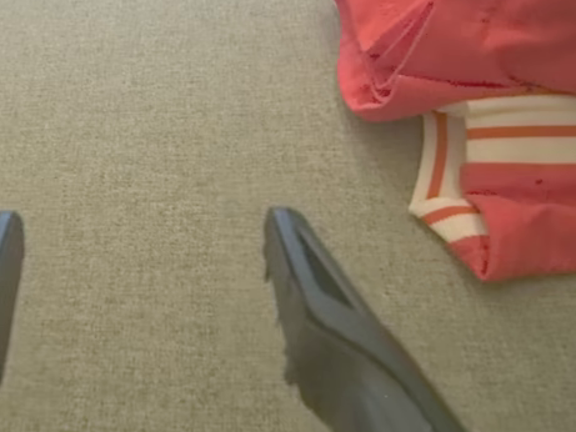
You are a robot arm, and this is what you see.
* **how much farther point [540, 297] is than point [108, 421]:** 37 mm.
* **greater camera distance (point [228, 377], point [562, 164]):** Point [562, 164].
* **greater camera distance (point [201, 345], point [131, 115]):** Point [131, 115].
